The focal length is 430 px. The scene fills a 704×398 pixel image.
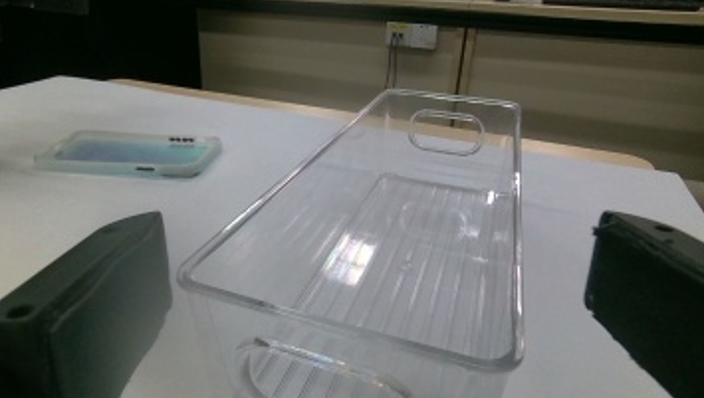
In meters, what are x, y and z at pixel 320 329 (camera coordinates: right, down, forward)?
(-0.009, 0.036, 0.119)

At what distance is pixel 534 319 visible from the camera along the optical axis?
224 mm

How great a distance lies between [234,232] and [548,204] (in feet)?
0.858

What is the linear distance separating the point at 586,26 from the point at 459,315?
41.28 inches

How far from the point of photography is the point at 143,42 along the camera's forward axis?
1.367 m

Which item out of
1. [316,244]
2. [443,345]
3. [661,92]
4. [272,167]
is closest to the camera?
[443,345]

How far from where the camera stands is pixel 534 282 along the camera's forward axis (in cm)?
25.0

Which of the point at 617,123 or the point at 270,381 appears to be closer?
the point at 270,381

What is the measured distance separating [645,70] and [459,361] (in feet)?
5.115

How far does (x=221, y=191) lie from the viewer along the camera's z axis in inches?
13.10

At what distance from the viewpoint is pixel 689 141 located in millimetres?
1383

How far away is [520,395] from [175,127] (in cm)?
41.0

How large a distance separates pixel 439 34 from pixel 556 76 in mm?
403

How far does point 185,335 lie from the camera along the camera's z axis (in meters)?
0.202

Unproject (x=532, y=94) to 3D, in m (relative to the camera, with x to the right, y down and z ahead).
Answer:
(0.604, -0.352, 1.459)

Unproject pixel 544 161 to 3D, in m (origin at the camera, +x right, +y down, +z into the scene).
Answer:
(0.178, -0.035, 0.405)

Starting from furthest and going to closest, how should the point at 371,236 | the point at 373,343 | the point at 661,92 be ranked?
the point at 661,92 → the point at 371,236 → the point at 373,343

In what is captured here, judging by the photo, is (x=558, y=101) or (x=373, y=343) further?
(x=558, y=101)

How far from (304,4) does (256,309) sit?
1209 mm

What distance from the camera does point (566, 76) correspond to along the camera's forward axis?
1.405 metres

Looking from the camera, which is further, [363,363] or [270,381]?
[270,381]

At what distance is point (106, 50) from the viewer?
54.49 inches

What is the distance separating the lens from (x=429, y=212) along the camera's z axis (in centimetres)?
31.5
